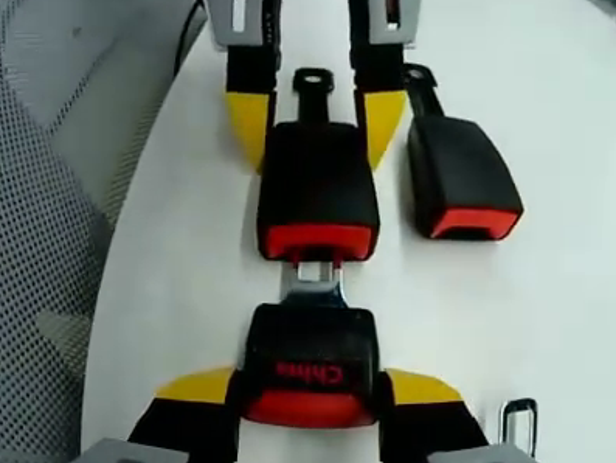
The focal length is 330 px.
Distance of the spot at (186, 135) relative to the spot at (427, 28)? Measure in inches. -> 11.0 inches or so.
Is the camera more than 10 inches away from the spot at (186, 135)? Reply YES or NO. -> NO.
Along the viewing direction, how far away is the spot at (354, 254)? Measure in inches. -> About 5.9 inches from the camera.
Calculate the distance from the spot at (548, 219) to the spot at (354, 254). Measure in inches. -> Roughly 5.7 inches.
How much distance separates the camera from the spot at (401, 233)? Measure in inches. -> I'd estimate 6.7 inches.
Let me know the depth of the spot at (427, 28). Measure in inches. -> Maybe 11.5 inches.
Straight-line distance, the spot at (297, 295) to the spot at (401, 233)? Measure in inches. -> My estimate is 2.6 inches.
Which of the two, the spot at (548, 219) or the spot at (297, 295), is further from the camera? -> The spot at (548, 219) is deeper.
